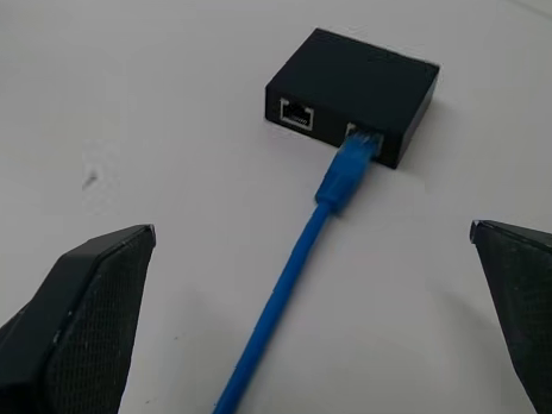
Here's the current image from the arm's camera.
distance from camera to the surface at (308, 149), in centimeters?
18 centimeters

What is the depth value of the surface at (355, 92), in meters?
0.17 meters

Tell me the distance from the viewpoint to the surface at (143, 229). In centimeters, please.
10 centimeters

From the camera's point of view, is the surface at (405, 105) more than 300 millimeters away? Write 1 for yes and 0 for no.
0

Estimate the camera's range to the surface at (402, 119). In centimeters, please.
17 centimeters

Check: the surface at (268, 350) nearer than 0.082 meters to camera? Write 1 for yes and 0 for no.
0

